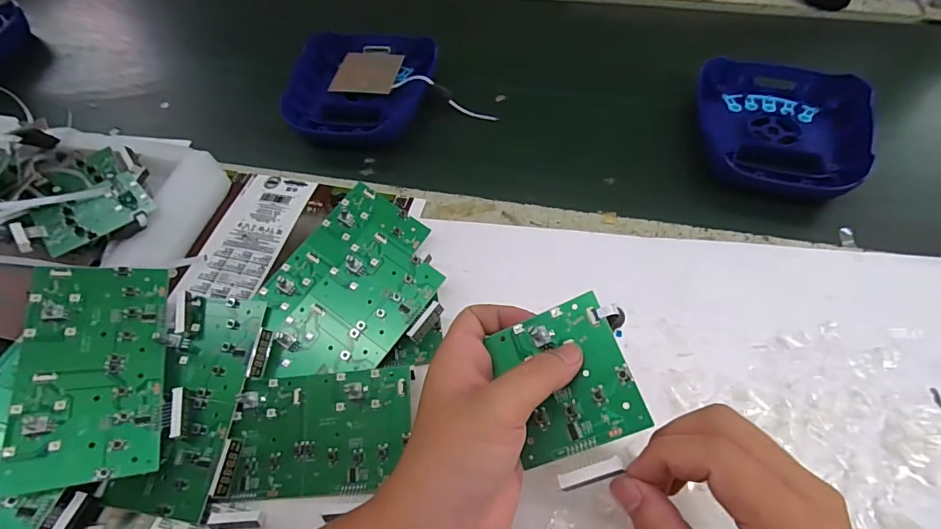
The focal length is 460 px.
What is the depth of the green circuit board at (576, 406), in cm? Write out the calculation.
Endpoints: (547, 309), (591, 448)
Physical size ≈ 8.2 cm
Size in the image = √((591 − 547)² + (448 − 309)²) = 146 px
Depth = focal length × physical size / size in the image = 460 × 8.2 / 146 = 25.8 cm
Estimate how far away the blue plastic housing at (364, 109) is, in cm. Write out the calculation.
Endpoints: (284, 89), (429, 89)
Physical size ≈ 17.1 cm
Size in the image = 429 − 284 = 145 px
Depth = focal length × physical size / size in the image = 460 × 17.1 / 145 = 54.2 cm
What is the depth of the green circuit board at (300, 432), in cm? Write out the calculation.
Endpoints: (229, 437), (411, 425)
Physical size ≈ 12.3 cm
Size in the image = √((411 − 229)² + (437 − 425)²) = 182 px
Depth = focal length × physical size / size in the image = 460 × 12.3 / 182 = 31.1 cm
